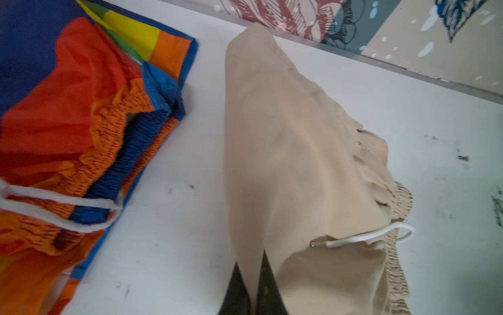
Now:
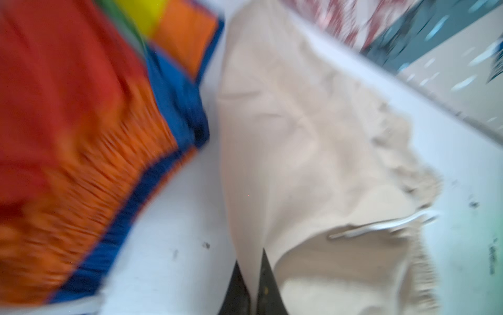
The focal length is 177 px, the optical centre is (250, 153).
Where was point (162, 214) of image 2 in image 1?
[159, 167]
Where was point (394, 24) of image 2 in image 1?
[337, 17]
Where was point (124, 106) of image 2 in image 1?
[127, 91]
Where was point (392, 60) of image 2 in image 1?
[350, 43]
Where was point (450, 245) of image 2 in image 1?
[437, 195]
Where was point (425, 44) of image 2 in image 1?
[372, 22]
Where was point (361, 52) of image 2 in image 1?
[321, 42]
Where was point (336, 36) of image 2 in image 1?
[295, 36]
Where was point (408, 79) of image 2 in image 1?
[372, 56]
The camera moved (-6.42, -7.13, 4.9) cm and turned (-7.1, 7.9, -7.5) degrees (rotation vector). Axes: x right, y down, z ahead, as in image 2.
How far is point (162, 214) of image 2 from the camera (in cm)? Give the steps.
Same point in image 1: (159, 167)
Lens distortion: small
Corrected for the turn = (159, 167) rotated by (7.1, -7.9, 7.5) degrees = (126, 131)
Disparity in y = 131 - 214 = -83 px
Pixels from centre = 131 - 153 = -22 px
Depth = (focal length × move down - pixels from centre × move ahead) / disparity = (177 × (-7.13) - (-22) × 4.9) / (-83) = (-1262.01 - (-107.8)) / (-83) = -1154.21 / (-83) = 13.9 cm
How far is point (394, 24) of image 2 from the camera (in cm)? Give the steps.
Same point in image 1: (337, 17)
Lens distortion: small, but non-square pixels can throw off triangulation
Depth by eye ≈ 25.2 cm
